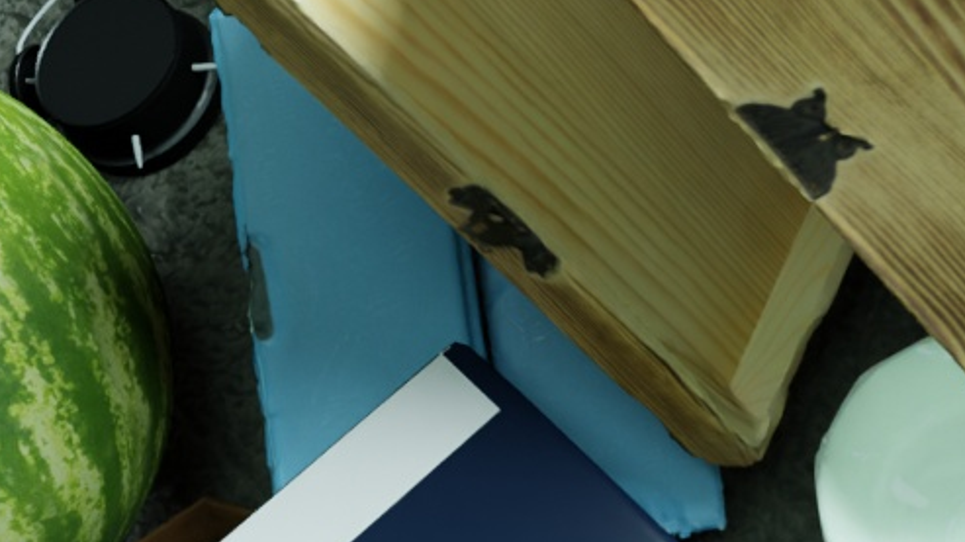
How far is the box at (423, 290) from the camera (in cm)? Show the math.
Endpoints: (210, 34), (726, 520)
Actual size: about 27.3 cm
Apparent size = sqrt((726 - 210)^2 + (520 - 34)^2) = 709 px
Focal length: about 1800 px
Distance from the camera = focal length * actual size / apparent size = 1800 * 27.3 / 709 = 69.3 cm
